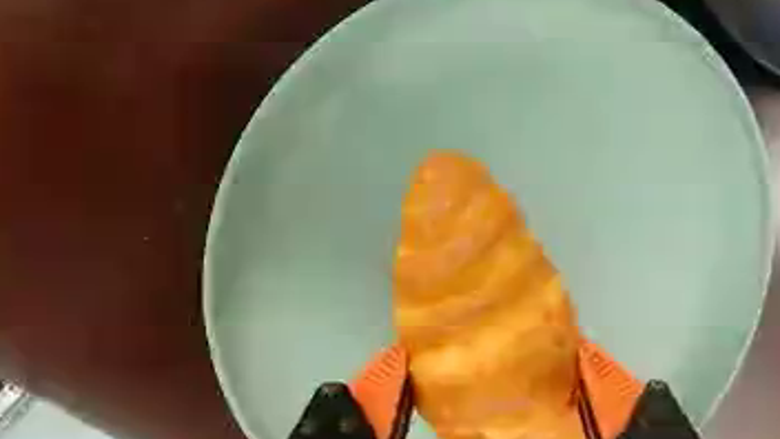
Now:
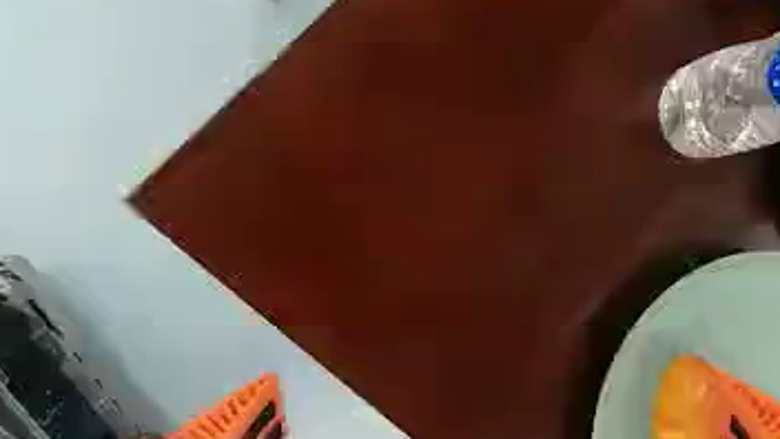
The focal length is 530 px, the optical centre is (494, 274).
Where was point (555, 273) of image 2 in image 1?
out of view
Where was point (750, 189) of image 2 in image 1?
out of view
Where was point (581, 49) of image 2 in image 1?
out of view
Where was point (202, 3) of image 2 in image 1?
out of view
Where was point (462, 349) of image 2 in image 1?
out of view
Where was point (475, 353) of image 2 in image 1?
out of view
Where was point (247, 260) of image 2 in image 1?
out of view
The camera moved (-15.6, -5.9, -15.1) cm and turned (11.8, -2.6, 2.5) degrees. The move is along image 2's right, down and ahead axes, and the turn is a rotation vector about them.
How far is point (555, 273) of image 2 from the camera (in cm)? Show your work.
Same point in image 1: out of view, so can't triangulate
Depth by eye ≈ 34.2 cm
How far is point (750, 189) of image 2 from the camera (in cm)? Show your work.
Same point in image 1: out of view, so can't triangulate
Depth by eye ≈ 37.9 cm
